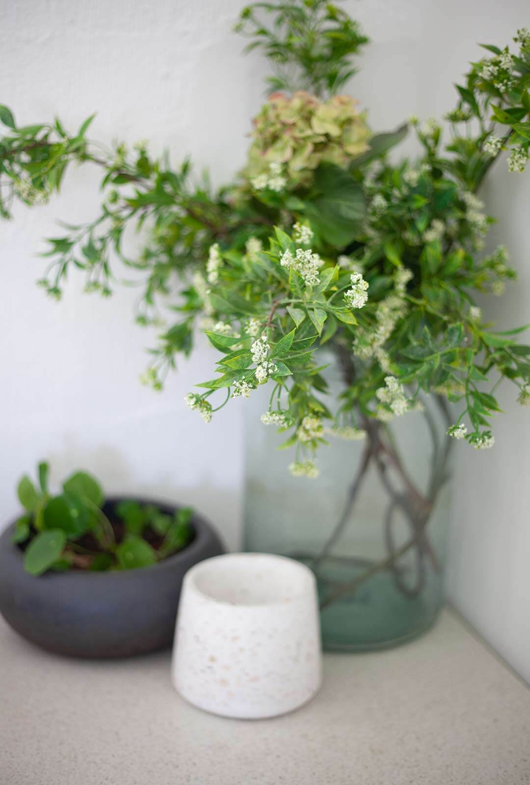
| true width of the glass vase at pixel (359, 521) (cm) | 19.4 |
